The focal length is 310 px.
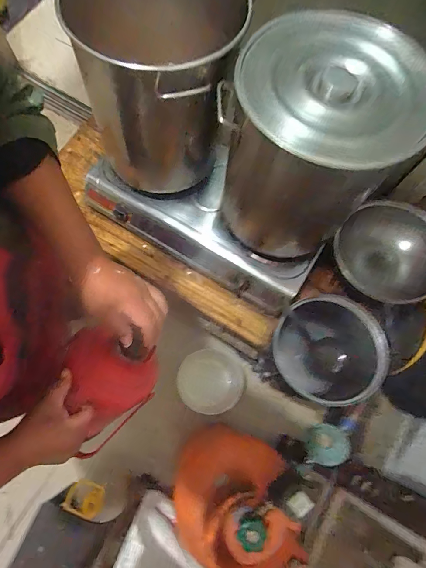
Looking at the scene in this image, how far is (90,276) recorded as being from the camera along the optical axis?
0.390m

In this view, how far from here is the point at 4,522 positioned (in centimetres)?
94.8

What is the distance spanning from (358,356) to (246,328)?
314mm

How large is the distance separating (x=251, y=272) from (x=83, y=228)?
56.8cm

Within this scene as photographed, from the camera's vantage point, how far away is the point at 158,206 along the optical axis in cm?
93.7

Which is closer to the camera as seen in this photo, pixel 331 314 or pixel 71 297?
pixel 71 297

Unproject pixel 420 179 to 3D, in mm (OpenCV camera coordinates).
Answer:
(596, -291, 1007)

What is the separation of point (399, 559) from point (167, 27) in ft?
4.240

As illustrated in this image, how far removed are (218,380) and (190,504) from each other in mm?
495

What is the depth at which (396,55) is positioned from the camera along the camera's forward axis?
66.8 cm

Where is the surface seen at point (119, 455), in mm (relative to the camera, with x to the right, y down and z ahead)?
(-355, 648, 1058)

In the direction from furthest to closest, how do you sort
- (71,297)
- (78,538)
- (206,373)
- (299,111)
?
(206,373), (78,538), (299,111), (71,297)

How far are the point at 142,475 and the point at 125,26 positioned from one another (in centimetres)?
142.8

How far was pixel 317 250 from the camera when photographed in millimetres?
883

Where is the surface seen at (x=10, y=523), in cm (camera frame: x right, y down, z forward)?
(-73.1, 86.5, 95.6)

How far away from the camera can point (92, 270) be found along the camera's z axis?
391mm

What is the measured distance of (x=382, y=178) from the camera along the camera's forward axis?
21.98 inches

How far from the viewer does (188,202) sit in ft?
3.108

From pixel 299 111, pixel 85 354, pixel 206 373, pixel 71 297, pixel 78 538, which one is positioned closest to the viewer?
pixel 71 297

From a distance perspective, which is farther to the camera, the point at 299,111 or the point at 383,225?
the point at 383,225

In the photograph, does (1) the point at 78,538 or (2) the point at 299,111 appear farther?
(1) the point at 78,538

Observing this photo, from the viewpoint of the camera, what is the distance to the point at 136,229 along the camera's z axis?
3.159 feet

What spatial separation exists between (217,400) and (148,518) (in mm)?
435
